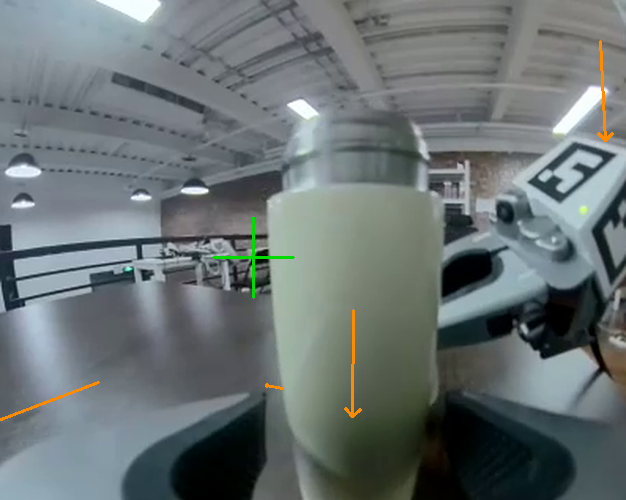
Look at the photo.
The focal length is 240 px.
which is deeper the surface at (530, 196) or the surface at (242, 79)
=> The surface at (242, 79).
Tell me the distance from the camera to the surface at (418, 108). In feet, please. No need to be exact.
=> 10 feet.
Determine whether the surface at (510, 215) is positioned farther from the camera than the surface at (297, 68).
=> No.
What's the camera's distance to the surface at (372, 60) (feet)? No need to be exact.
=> 7 feet.
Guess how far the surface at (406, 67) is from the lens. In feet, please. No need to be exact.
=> 8 feet.
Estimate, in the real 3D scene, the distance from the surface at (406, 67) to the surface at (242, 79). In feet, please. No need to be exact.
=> 6 feet.
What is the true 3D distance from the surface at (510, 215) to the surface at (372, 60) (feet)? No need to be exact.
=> 10 feet.
